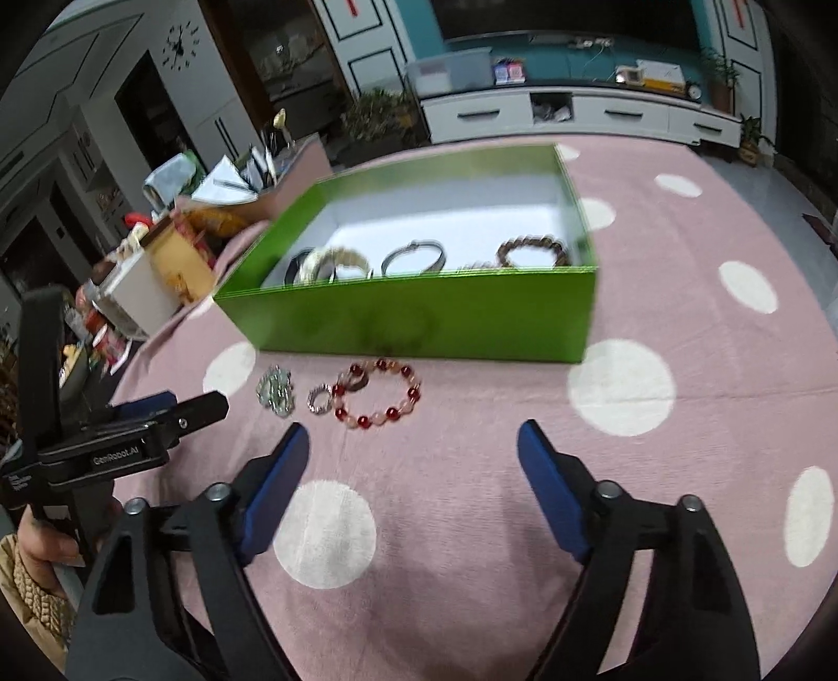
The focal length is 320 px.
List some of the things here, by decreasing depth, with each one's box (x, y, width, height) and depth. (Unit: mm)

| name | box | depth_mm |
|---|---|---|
| potted plant | [339, 89, 77, 78] | 1644 |
| white tv cabinet | [421, 86, 320, 61] | 1366 |
| clear plastic bin | [408, 47, 86, 50] | 1245 |
| silver ring | [381, 240, 65, 37] | 275 |
| brown beaded bracelet | [497, 236, 72, 32] | 248 |
| red beaded bracelet | [332, 358, 89, 72] | 224 |
| green box | [215, 145, 382, 218] | 158 |

